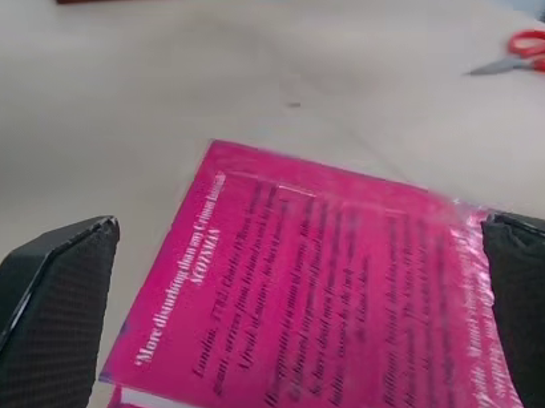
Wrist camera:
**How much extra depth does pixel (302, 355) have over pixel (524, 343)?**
Approx. 9.0 centimeters

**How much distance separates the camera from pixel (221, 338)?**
Approx. 17.4 centimeters

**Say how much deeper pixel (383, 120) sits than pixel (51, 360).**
Approx. 31.1 centimeters

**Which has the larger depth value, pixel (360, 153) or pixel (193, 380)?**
Pixel (360, 153)

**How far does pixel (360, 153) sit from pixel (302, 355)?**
Approx. 19.8 centimeters

